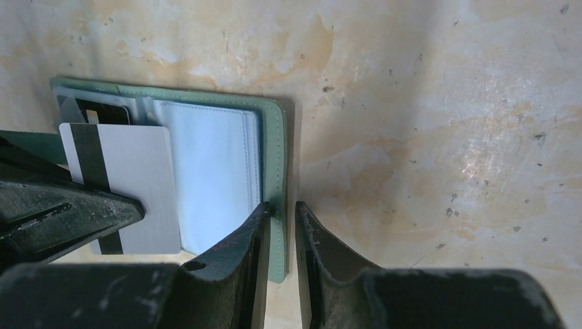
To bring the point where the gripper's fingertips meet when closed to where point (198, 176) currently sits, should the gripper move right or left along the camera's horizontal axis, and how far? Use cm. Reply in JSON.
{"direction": "left", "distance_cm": 4.7}

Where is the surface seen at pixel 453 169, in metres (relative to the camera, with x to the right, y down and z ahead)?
(0.065, 0.001, 0.118)

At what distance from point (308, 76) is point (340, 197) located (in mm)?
57

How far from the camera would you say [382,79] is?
0.380 feet

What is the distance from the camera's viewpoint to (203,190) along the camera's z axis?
0.538 ft

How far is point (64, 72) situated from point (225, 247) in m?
0.172

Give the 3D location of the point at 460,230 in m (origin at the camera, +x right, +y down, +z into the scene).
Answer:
(0.072, 0.027, 0.125)

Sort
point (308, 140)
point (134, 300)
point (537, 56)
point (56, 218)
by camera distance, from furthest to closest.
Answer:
point (56, 218) → point (308, 140) → point (537, 56) → point (134, 300)

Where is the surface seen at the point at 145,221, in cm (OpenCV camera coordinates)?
(-8.9, 3.3, 18.0)

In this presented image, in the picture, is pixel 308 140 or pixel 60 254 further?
pixel 60 254

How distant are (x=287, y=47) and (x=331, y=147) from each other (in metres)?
0.047

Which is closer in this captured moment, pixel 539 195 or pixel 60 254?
pixel 539 195

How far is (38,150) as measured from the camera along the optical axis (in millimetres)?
196

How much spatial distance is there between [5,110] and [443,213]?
11.72 inches

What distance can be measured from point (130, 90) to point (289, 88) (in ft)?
0.301

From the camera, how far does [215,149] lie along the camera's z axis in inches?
5.94

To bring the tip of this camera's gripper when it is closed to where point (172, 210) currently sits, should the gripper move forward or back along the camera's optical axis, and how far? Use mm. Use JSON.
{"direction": "forward", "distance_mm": 29}

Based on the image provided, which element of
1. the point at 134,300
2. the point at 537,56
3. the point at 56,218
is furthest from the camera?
the point at 56,218

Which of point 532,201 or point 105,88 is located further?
point 105,88

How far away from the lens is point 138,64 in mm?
157

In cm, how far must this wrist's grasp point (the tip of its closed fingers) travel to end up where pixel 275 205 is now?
0.4

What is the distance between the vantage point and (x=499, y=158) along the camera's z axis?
111 mm

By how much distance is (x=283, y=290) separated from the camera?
17.8cm

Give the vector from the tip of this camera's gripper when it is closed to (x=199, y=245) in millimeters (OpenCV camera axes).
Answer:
(-53, 29, 34)

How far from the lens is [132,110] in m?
0.159

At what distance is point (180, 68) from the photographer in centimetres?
14.8
